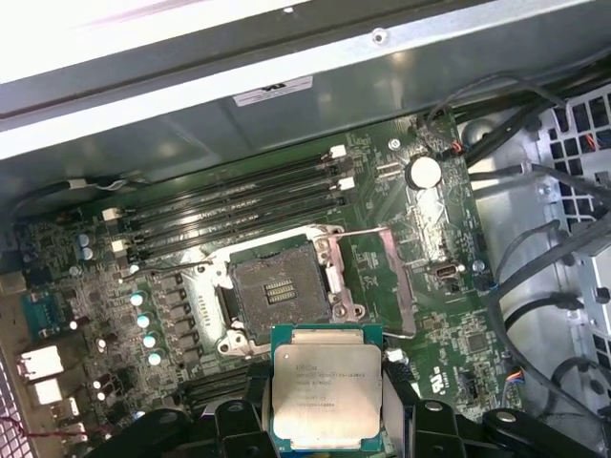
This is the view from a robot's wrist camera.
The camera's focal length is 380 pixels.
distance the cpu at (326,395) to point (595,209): 8.5 in
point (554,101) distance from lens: 9.5 in
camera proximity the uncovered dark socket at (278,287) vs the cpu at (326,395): the cpu
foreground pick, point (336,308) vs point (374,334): point (374,334)
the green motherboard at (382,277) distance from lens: 10.2 in
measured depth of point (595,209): 9.4 in
